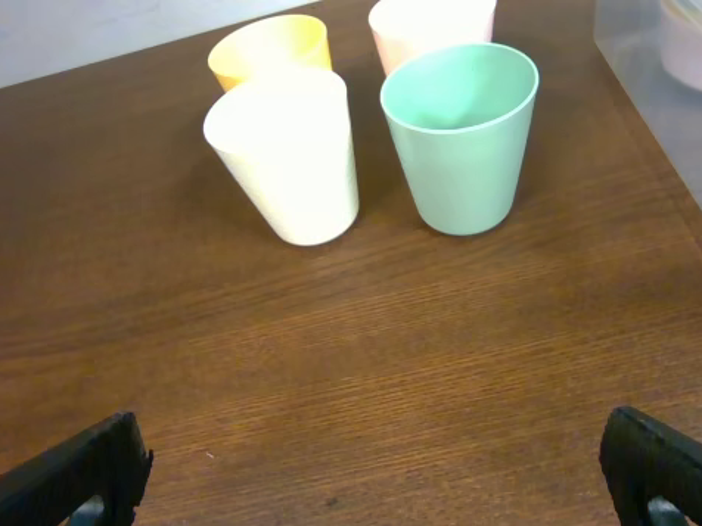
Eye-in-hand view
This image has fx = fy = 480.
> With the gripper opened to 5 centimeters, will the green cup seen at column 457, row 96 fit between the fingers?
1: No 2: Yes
1
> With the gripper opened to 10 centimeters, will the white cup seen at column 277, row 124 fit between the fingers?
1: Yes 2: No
1
